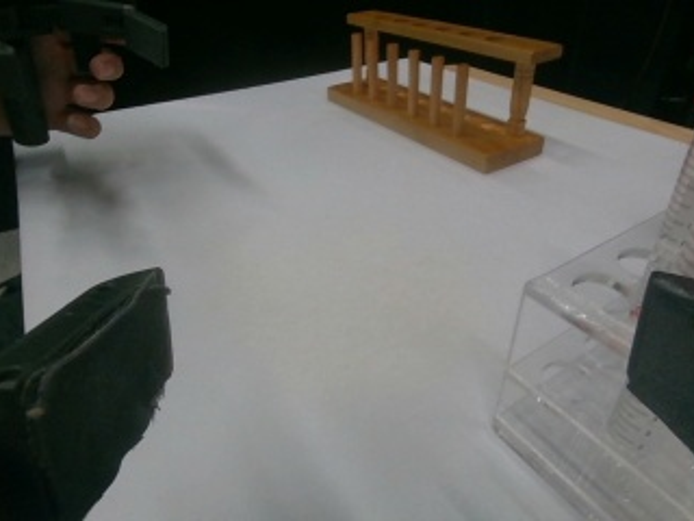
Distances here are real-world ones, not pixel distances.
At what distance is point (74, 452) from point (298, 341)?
0.548ft

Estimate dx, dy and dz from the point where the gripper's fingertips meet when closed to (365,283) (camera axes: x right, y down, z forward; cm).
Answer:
(0.1, 0.4, 14.9)

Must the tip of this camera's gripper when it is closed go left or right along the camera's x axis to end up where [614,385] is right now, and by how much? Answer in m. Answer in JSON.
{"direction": "right", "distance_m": 0.071}

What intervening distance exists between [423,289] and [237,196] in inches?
6.64

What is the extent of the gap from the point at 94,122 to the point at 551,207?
35.2 cm

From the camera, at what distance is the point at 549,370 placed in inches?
6.10

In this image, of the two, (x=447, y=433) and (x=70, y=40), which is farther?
(x=70, y=40)

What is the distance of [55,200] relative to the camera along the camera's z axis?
355 mm

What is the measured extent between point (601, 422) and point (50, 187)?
40.4cm

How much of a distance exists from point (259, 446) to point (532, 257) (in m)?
0.186

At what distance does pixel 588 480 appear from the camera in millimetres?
153

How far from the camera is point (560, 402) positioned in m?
0.152

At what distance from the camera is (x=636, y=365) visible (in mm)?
86

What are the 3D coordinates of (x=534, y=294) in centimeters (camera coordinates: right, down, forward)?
(5.7, 1.0, 14.2)

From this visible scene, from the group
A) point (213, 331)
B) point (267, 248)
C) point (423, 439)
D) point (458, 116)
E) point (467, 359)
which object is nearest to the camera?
point (423, 439)

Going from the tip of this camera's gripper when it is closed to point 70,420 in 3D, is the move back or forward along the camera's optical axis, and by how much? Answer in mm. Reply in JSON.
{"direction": "back", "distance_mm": 53}

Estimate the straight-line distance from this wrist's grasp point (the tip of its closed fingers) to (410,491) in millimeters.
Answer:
91

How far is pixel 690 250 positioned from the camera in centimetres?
10.8

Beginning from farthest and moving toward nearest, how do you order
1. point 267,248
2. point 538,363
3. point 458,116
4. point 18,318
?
1. point 458,116
2. point 18,318
3. point 267,248
4. point 538,363

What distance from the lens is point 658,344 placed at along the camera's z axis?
0.265 feet

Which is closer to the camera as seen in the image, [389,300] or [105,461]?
[105,461]

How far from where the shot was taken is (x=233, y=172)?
384 millimetres

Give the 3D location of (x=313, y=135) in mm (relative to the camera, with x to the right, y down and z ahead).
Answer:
(-31, -117, 443)

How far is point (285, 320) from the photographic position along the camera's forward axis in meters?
0.239

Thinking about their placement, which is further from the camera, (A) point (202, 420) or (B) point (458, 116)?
(B) point (458, 116)

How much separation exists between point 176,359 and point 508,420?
147 millimetres

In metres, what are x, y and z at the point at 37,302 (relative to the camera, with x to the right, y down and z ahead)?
(-0.170, 0.023, 0.258)
